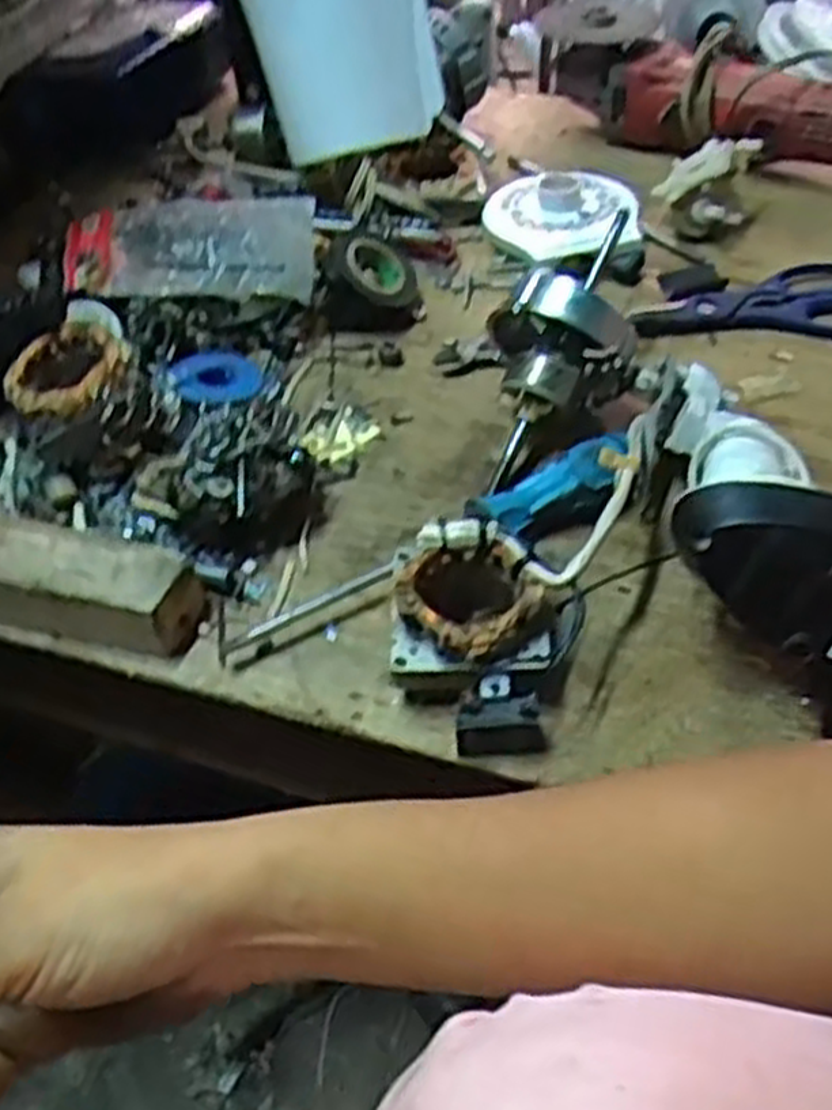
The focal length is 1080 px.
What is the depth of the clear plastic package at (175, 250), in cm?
68.2
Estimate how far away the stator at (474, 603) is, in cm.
50.3
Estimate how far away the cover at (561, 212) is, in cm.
75.8
